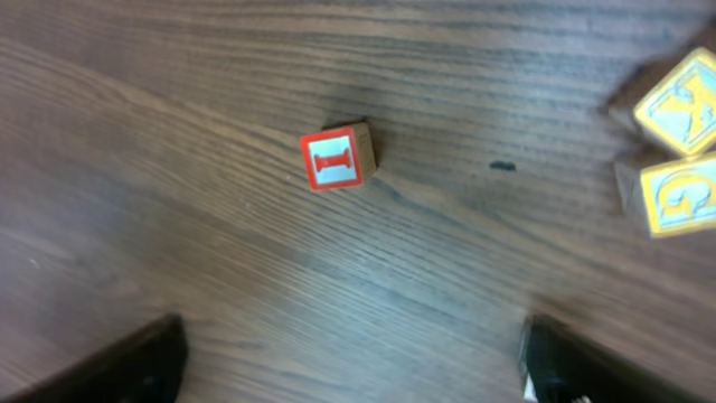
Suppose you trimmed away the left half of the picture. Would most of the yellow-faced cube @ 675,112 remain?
Yes.

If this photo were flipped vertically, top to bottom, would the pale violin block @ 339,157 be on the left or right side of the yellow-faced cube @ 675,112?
Left.

